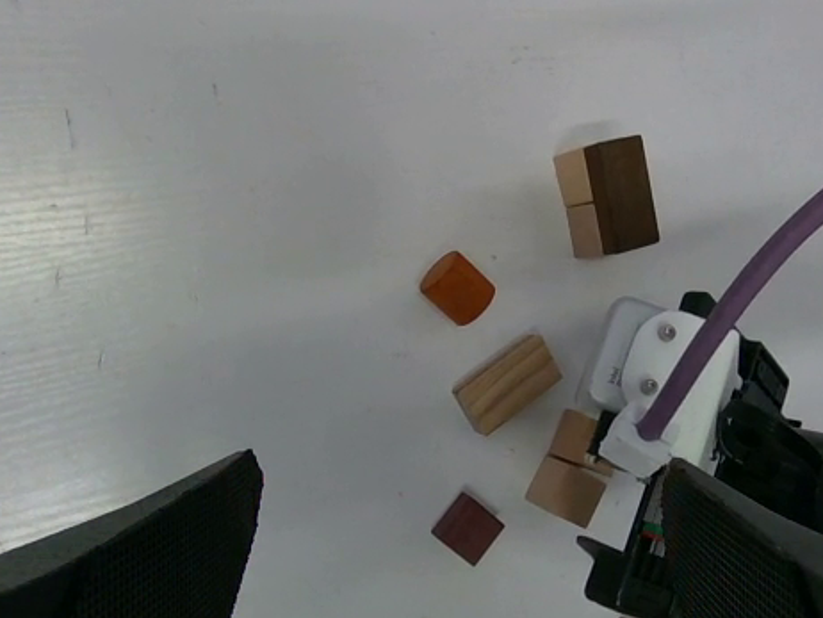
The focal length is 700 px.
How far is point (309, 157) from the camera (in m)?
0.348
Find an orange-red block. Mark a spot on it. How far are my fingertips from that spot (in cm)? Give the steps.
Where the fingertips would meet: at (456, 465), depth ~ 14.9 cm
Orange-red block: at (456, 287), depth ~ 36.3 cm
Forward = object depth - fingertip depth = 36.3 - 14.9 = 21.4 cm
Right of the fingertips ~ -0.8 cm
Down from the fingertips ~ -6.7 cm
Distance = sqrt(forward**2 + right**2 + down**2) = sqrt(21.4**2 + (-0.8)**2 + (-6.7)**2) = 22.4 cm
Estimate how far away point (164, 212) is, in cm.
32.3
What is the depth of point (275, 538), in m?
0.363
